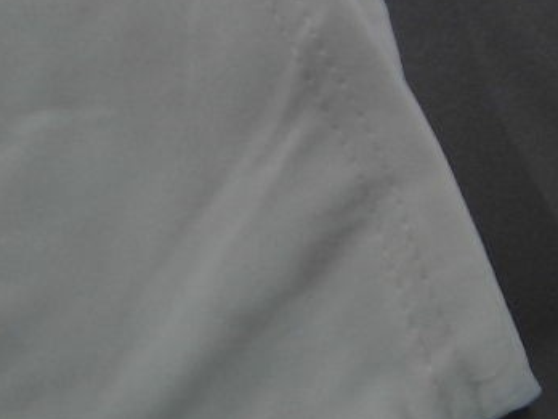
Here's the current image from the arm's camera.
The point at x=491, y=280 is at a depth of 16.0cm.
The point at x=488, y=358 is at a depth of 15.8cm.
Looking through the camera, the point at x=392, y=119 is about 16.2cm away.
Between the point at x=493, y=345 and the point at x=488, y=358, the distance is 0.3cm.
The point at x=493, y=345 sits 15.8cm from the camera.
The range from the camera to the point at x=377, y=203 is 16.3cm.
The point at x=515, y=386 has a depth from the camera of 16.0cm.
